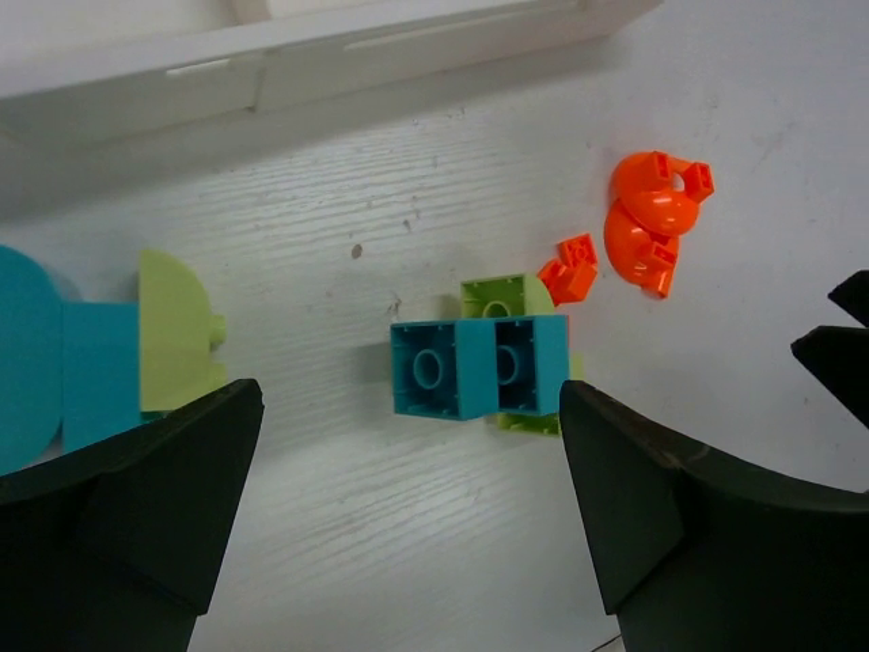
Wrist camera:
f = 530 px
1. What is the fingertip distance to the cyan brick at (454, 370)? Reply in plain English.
The distance separating the cyan brick at (454, 370) from the fingertips is 0.024 meters.
